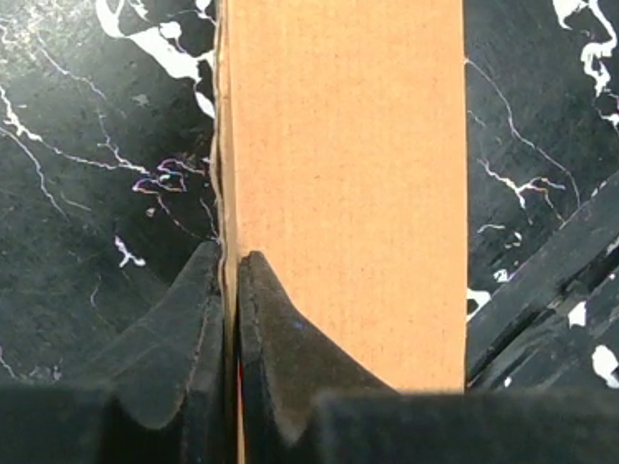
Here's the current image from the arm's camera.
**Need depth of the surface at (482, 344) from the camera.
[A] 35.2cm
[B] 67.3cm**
A

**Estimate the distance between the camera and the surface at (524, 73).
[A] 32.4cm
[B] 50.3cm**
A

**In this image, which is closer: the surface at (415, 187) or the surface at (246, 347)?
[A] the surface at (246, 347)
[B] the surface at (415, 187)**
A

